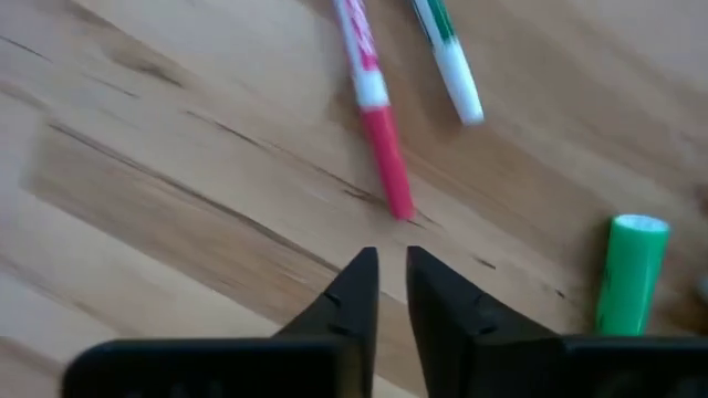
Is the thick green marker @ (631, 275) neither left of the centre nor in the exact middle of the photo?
yes

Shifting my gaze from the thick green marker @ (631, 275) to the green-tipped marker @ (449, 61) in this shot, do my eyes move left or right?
left

